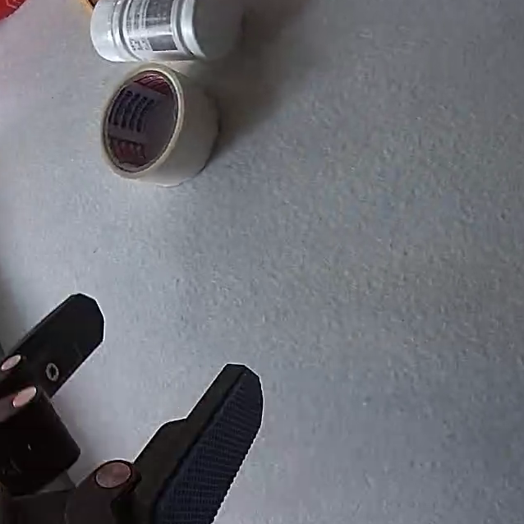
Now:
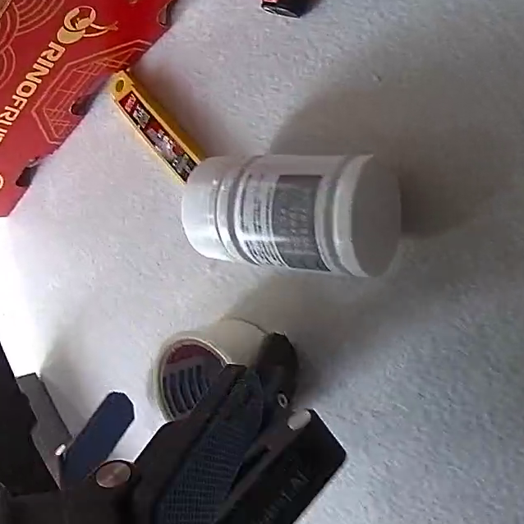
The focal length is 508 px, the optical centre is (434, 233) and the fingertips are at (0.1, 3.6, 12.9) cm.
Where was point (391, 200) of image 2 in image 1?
[234, 21]
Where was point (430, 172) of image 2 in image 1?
[267, 7]
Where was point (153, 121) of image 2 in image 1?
out of view
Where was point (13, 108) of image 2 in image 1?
out of view
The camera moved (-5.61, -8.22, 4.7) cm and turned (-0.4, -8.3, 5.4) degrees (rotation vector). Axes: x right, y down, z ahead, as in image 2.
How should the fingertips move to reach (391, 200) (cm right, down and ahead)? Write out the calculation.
Same point in image 1: (234, 21)
Lens distortion: too large to triangulate
Depth by eye ≈ 16.4 cm
Right of the camera = (x - centre x) · depth / focal length = (391 - 434) · 16.4 / 508 = -1.4 cm
Down from the camera = (y - centre y) · depth / focal length = (200 - 233) · 16.4 / 508 = -1.1 cm
Offset = (right, down, depth) - fingertips = (-1.4, -1.1, 16.4) - (0.1, 3.6, 12.9) = (-1.5, -4.7, 3.5) cm
Would the fingertips close on that exact spot? no
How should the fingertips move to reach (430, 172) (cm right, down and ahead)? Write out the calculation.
Same point in image 1: (267, 7)
Lens distortion: too large to triangulate
Depth by eye ≈ 17.6 cm
Right of the camera = (x - centre x) · depth / focal length = (430 - 434) · 17.6 / 508 = -0.1 cm
Down from the camera = (y - centre y) · depth / focal length = (172 - 233) · 17.6 / 508 = -2.1 cm
Offset = (right, down, depth) - fingertips = (-0.1, -2.1, 17.6) - (0.1, 3.6, 12.9) = (-0.2, -5.7, 4.7) cm
Would the fingertips close on that exact spot? no
